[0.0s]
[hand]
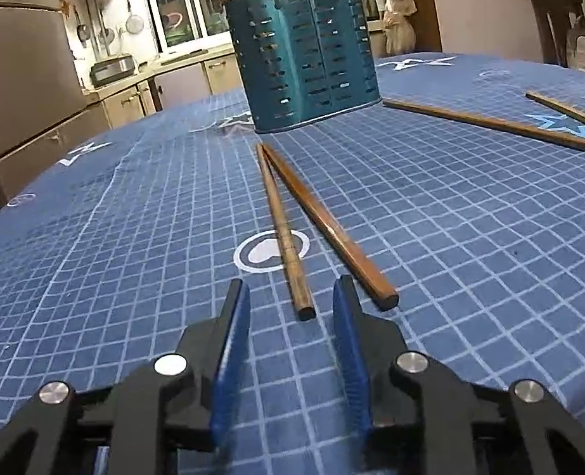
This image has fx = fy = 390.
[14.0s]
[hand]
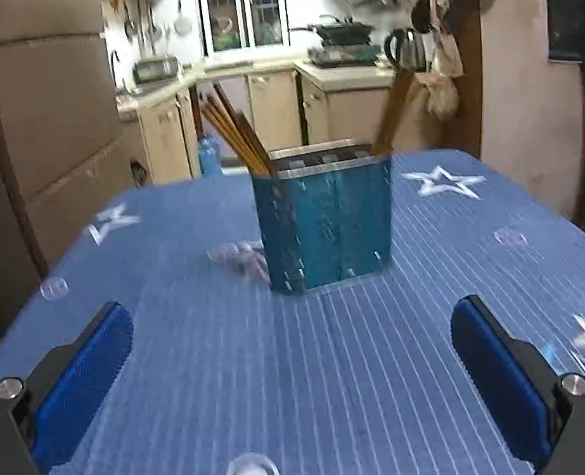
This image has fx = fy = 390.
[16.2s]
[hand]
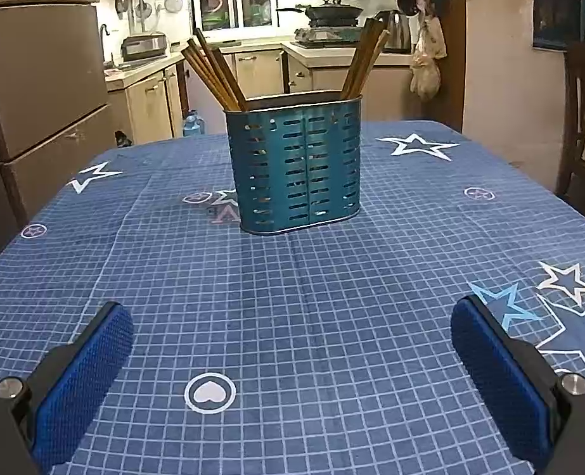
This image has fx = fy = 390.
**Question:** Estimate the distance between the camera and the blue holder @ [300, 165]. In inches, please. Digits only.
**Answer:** 16.1

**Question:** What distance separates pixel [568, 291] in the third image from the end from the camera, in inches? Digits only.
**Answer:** 4.3

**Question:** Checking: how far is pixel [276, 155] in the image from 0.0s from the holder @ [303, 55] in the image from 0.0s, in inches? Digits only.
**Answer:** 4.8

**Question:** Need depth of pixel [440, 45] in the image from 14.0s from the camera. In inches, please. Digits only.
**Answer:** 51.2

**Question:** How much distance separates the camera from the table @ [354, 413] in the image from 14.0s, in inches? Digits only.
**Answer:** 11.1

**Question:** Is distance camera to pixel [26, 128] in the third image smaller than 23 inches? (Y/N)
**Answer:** N.

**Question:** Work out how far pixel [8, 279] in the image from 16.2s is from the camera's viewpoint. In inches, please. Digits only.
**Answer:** 14.8

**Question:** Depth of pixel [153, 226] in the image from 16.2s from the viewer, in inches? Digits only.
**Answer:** 18.5

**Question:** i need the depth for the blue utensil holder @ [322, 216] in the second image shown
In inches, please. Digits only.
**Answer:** 15.2

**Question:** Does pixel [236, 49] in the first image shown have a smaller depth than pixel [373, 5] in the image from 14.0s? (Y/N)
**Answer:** Y.

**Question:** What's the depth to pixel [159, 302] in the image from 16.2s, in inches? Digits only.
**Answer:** 13.5

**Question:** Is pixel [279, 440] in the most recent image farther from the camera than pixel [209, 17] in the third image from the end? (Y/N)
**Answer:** N.

